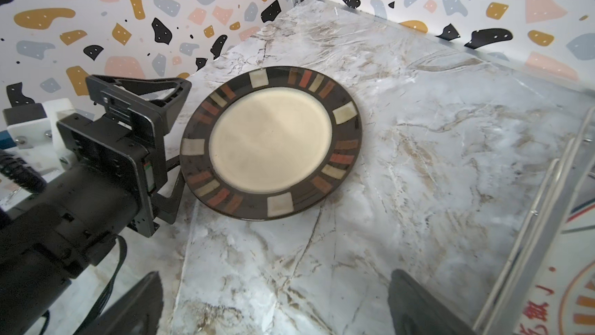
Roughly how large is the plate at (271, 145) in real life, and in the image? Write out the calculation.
Real size ≈ 21.8 cm
Edges: (187, 184), (354, 101)
Apparent size = √((354 - 187)² + (184 - 101)²) = 186 px
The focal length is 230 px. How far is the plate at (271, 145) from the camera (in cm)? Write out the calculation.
Depth = focal length · real size / apparent size = 230 · 21.8 / 186 = 27.0 cm
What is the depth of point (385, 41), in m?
0.38
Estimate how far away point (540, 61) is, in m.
0.32
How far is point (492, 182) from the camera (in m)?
0.23
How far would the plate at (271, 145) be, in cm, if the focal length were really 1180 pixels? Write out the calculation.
Depth = focal length · real size / apparent size = 1180 · 21.8 / 186 = 138.3 cm
